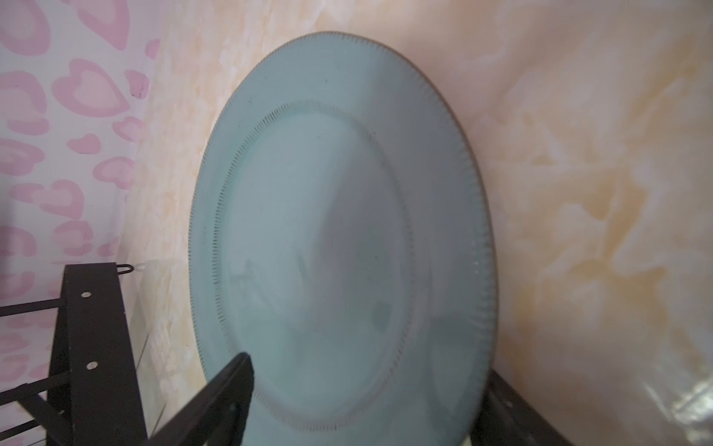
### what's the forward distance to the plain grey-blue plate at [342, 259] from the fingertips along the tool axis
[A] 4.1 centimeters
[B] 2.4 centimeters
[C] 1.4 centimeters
A

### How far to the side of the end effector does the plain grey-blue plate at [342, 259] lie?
Left 0.4 centimeters

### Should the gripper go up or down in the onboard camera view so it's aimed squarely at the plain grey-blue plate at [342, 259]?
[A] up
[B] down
A

